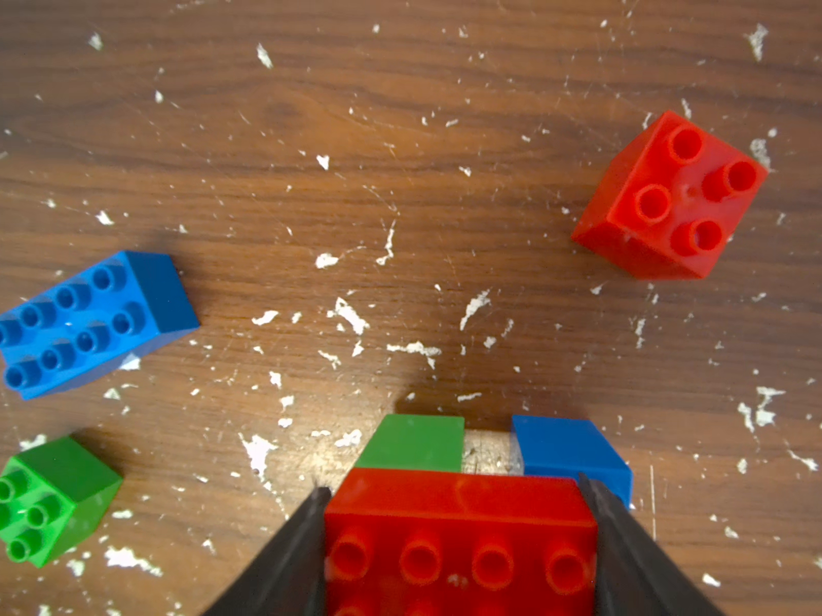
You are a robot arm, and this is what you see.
Which side of the fingers is the small blue brick at (565,447) on, and how far over in inches? right by 1.5
How far must I push the gripper forward so the fingertips line up with the small blue brick at (565,447) in inches? 0.8
